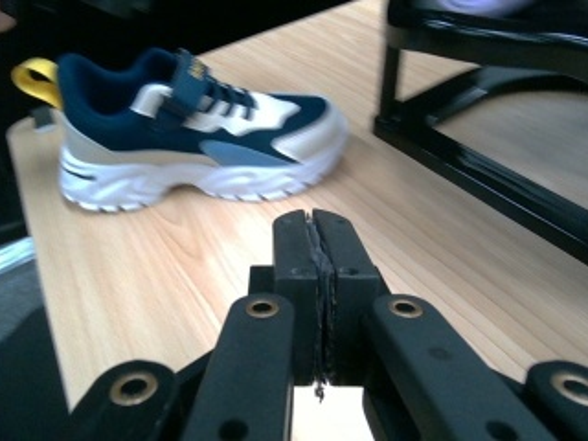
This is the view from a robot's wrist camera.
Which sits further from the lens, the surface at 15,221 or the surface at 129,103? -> the surface at 15,221
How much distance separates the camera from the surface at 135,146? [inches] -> 10.5 inches
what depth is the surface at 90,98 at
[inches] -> 10.3 inches
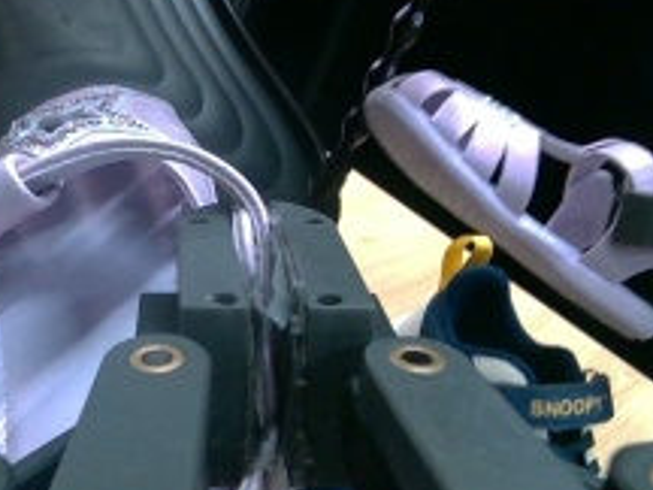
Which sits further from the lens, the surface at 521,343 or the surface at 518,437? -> the surface at 521,343
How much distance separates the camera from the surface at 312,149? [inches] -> 15.6 inches
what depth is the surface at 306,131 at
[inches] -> 15.7 inches
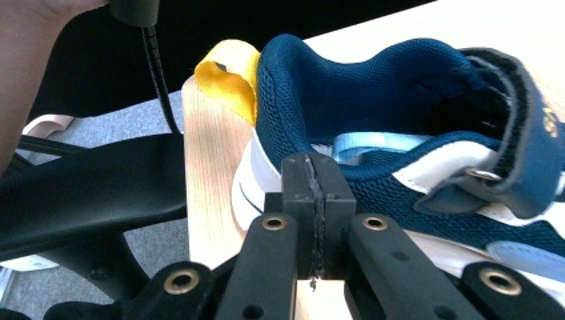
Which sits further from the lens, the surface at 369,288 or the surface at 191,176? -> the surface at 191,176
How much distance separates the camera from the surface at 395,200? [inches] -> 4.5 inches
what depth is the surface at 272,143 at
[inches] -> 4.3 inches
